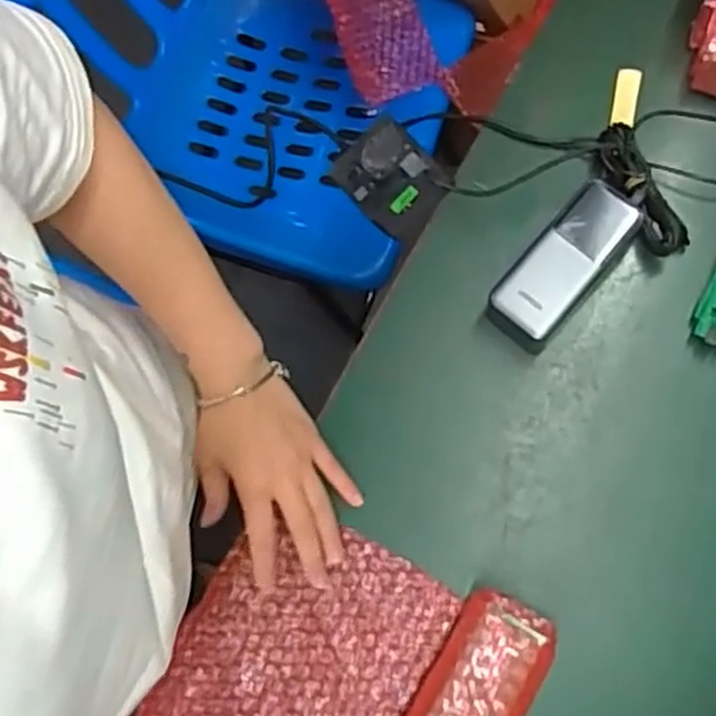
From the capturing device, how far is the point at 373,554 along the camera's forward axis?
0.596 m

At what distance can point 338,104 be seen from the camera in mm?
1034

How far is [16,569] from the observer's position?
0.985ft

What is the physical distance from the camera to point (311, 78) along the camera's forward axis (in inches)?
41.49

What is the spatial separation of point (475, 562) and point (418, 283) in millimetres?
216

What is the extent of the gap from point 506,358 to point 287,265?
42.5cm

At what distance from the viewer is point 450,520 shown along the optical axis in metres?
0.604

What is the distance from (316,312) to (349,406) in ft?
1.662

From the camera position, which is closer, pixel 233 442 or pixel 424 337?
pixel 233 442

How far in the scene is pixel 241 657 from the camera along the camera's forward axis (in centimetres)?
59.2

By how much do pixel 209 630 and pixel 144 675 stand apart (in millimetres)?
158

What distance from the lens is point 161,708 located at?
0.595m

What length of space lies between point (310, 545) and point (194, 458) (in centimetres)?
10.2

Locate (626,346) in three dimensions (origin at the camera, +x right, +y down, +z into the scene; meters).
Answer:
(0.210, -0.011, 0.607)

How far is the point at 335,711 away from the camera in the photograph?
0.579 meters

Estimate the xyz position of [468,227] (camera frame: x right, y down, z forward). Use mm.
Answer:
(91, -108, 634)

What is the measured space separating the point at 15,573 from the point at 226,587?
0.319m

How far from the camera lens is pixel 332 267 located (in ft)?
3.113

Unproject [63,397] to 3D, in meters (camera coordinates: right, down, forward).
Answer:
(-0.112, 0.013, 0.322)
